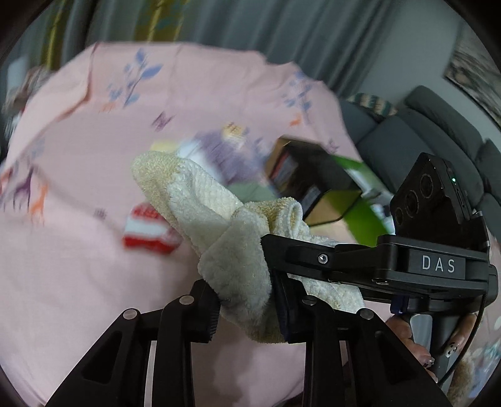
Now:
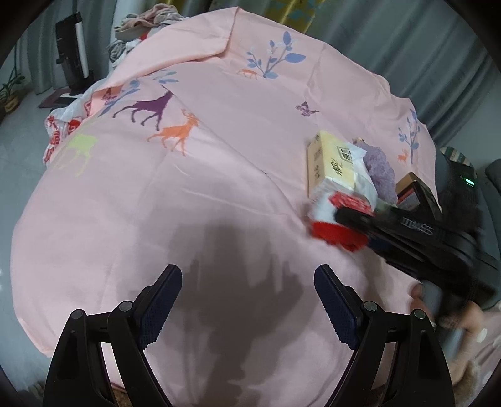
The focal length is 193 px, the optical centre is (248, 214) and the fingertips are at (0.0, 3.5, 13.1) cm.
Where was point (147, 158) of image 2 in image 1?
[24, 237]
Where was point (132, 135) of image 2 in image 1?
[15, 220]
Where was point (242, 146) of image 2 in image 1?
[84, 194]
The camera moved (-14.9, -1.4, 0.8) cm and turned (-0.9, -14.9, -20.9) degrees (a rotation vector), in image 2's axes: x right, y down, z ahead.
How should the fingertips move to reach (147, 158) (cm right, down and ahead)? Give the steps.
In image 1: (24, 237)
Lens distortion: too large to triangulate
Depth ≈ 18.9 cm
Right of the camera ≈ -11.4 cm
Down from the camera ≈ -6.3 cm
Offset = (right, down, depth) - fingertips = (-11.4, -6.3, 18.9) - (0.0, 3.5, 13.1) = (-11.4, -9.8, 5.8) cm
If I closed now, would that point be between the fingertips? no
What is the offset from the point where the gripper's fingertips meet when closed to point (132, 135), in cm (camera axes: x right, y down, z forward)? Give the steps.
In image 1: (15, 220)
Lens distortion: too large to triangulate
Depth ≈ 19.6 cm
Right of the camera ≈ -14.6 cm
Down from the camera ≈ -9.9 cm
Offset = (right, down, depth) - fingertips = (-14.6, -9.9, 19.6) - (0.0, 3.5, 13.1) = (-14.6, -13.4, 6.5) cm
If I closed now, would that point be between the fingertips? no
